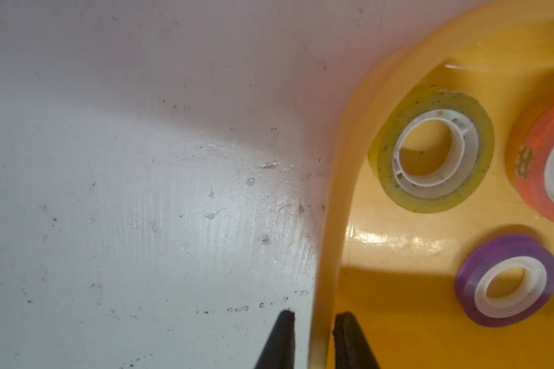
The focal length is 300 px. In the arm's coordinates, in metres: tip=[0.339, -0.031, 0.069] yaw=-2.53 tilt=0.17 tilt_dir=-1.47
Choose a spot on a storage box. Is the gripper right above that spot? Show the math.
Storage box: at (319, 359)
Spot straight below the gripper: (312, 330)
Error right in the image ~ 0.001 m
Error up in the image ~ 0.002 m
Image right, in the arm's axes = (cos(yaw), sin(yaw)) = (cos(-2.53), sin(-2.53)) = (-0.819, -0.574)
Image up, in the arm's axes = (-sin(yaw), cos(yaw)) = (0.574, -0.819)
Move = error right * image right + error up * image up = 0.001 * (-0.819, -0.574) + 0.002 * (0.574, -0.819) = (0.000, -0.002) m
Goal = tip + move = (0.339, -0.031) + (0.000, -0.002) = (0.339, -0.033) m
Distance to move = sqrt(0.000**2 + (-0.002)**2) = 0.002 m
Lined up (within 0.02 m)? 0.002 < 0.02, so yes
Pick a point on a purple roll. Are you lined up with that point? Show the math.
Purple roll: at (469, 281)
Spot straight below the gripper: (312, 330)
Error right in the image ~ 0.089 m
Error up in the image ~ -0.030 m (measured in the arm's xy plane; from this camera angle, the point appears above the landing spot)
Image right, in the arm's axes = (cos(yaw), sin(yaw)) = (cos(-2.53), sin(-2.53)) = (-0.819, -0.574)
Image up, in the arm's axes = (-sin(yaw), cos(yaw)) = (0.574, -0.819)
Move = error right * image right + error up * image up = 0.089 * (-0.819, -0.574) + (-0.030) * (0.574, -0.819) = (-0.090, -0.027) m
Goal = tip + move = (0.339, -0.031) + (-0.090, -0.027) = (0.249, -0.058) m
Distance to move = sqrt((-0.090)**2 + (-0.027)**2) = 0.094 m
Lined up (within 0.02 m)? 0.094 >= 0.02, so no
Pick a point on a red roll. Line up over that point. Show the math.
Red roll: at (533, 174)
Spot straight below the gripper: (312, 330)
Error right in the image ~ 0.101 m
Error up in the image ~ 0.031 m
Image right, in the arm's axes = (cos(yaw), sin(yaw)) = (cos(-2.53), sin(-2.53)) = (-0.819, -0.574)
Image up, in the arm's axes = (-sin(yaw), cos(yaw)) = (0.574, -0.819)
Move = error right * image right + error up * image up = 0.101 * (-0.819, -0.574) + 0.031 * (0.574, -0.819) = (-0.065, -0.083) m
Goal = tip + move = (0.339, -0.031) + (-0.065, -0.083) = (0.274, -0.114) m
Distance to move = sqrt((-0.065)**2 + (-0.083)**2) = 0.105 m
Lined up before moving (within 0.02 m)? 0.105 >= 0.02, so no
